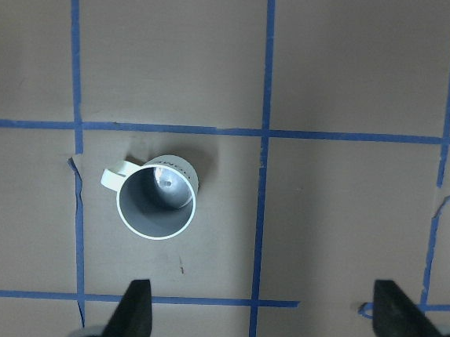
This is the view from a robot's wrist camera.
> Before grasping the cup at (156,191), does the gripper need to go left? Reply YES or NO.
YES
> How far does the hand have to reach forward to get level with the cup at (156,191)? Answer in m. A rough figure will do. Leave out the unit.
0.32
